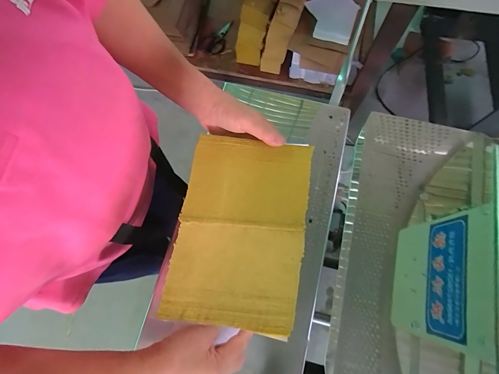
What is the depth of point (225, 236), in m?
0.351
